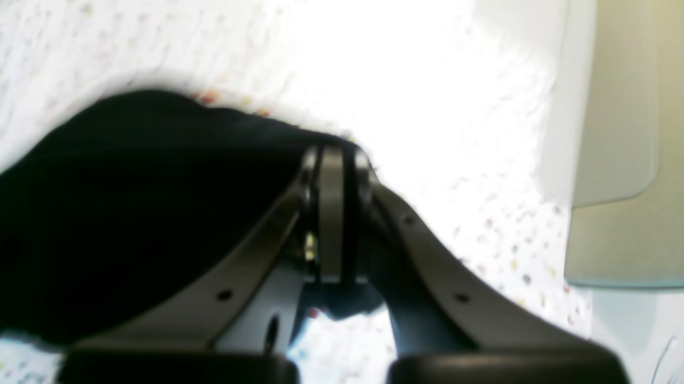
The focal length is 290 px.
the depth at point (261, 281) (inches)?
2.5
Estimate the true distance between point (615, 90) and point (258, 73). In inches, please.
20.3
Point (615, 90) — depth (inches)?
17.0
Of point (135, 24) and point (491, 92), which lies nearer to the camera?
point (135, 24)
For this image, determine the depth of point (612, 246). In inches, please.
14.0
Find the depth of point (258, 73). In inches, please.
13.0
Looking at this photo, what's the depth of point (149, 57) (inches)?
12.1
